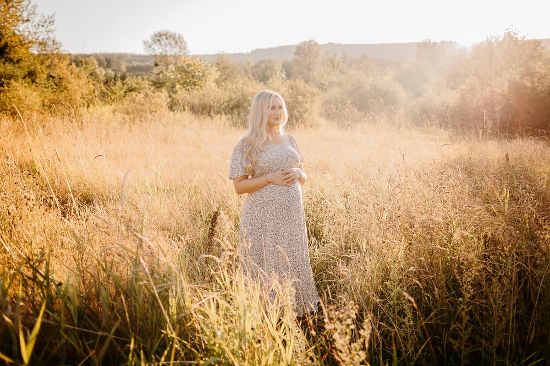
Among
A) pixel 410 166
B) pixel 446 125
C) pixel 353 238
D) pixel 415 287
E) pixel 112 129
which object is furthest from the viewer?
pixel 446 125

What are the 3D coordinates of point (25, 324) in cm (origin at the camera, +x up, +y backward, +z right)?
(-60, -135, -107)

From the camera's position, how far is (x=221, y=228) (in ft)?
12.2

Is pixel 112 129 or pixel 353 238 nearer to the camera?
pixel 353 238

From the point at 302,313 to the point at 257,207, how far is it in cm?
99

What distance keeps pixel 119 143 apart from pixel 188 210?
11.6ft

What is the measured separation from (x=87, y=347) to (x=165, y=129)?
7.96 metres

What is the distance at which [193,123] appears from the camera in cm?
991

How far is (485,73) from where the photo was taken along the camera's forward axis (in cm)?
1316

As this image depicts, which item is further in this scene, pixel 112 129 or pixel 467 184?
pixel 112 129

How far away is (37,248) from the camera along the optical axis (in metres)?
2.34

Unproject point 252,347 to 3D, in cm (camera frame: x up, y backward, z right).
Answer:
(-79, -151, -11)

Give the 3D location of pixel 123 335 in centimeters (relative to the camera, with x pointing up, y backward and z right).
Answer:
(-75, -154, -74)

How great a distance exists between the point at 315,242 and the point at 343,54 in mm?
63006

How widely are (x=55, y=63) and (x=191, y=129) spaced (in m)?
7.43

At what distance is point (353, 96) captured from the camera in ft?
54.9

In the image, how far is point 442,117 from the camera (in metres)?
13.6

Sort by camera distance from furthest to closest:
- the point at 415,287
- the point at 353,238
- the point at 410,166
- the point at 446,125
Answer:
1. the point at 446,125
2. the point at 410,166
3. the point at 353,238
4. the point at 415,287

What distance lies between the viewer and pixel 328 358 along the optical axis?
220 centimetres

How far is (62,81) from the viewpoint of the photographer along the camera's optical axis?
11.1 m

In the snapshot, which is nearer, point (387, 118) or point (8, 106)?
point (8, 106)

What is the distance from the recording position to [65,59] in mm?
13023

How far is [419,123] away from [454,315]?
1189 cm
